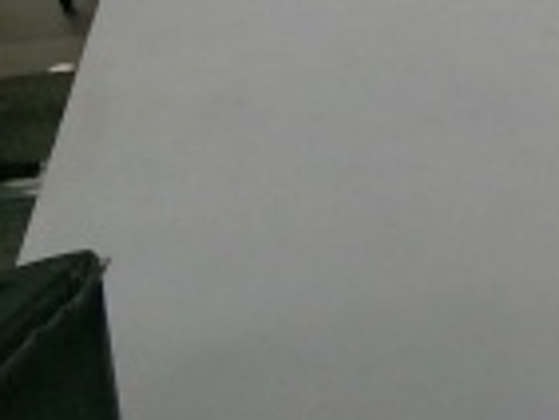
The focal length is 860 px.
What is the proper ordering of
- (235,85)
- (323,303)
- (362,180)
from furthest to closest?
(235,85), (362,180), (323,303)

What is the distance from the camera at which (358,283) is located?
0.645ft

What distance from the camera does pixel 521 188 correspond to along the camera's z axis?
216 mm

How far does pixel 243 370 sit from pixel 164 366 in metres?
0.016

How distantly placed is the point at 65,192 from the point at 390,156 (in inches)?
3.29

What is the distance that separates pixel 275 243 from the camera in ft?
0.689

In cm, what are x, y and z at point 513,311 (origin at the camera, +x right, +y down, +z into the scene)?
(5.2, 2.2, 18.5)

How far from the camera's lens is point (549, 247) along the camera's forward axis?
199 millimetres

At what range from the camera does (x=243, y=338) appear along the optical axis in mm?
188

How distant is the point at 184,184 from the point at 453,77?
0.089 meters

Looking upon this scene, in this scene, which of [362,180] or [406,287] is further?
[362,180]

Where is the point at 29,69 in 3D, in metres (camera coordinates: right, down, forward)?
(-0.349, -0.202, 1.330)

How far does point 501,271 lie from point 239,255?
0.062 meters

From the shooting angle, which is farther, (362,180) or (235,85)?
(235,85)

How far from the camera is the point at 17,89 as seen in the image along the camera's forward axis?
1.287m

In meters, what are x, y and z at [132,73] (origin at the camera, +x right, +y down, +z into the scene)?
(-0.042, -0.041, 0.273)

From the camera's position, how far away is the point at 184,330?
0.192 meters

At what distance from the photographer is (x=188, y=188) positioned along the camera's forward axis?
229mm

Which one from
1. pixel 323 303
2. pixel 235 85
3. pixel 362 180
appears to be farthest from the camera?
pixel 235 85

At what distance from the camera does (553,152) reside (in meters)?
0.227

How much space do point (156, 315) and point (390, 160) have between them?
0.075 m

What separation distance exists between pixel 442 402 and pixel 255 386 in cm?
3.8

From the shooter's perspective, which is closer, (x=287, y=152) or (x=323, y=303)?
(x=323, y=303)
